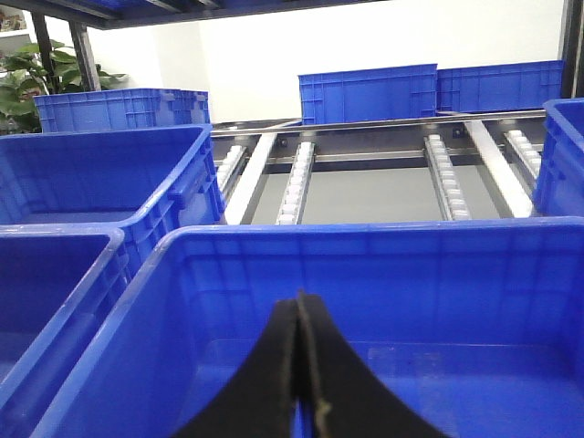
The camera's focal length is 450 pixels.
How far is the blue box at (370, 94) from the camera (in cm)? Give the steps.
Real span ≈ 39.9 cm
Endpoints: (301, 99), (435, 90)
Apparent span = √((435 - 301)² + (99 - 90)²) = 134 px
Distance from the camera = focal length × real span / apparent span = 450 × 39.9 / 134 = 134.0 cm
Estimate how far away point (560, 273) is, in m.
0.435
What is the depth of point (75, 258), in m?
0.502
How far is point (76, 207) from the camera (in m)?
0.871
